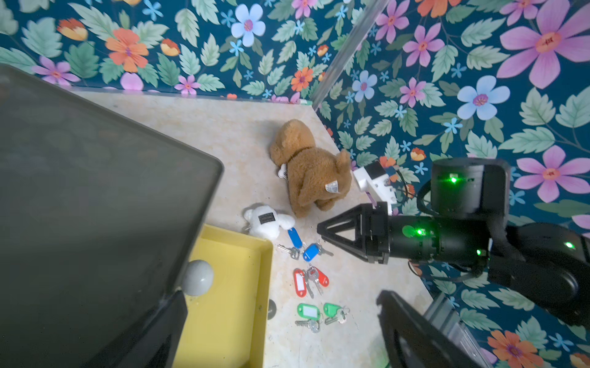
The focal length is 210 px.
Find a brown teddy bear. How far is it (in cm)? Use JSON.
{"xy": [318, 171], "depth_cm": 42.7}
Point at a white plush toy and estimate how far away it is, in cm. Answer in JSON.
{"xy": [263, 217], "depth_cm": 41.0}
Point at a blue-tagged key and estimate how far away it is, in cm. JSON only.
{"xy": [293, 235], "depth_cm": 46.5}
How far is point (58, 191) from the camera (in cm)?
14.7
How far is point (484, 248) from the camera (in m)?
0.22
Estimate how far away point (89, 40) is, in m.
0.39
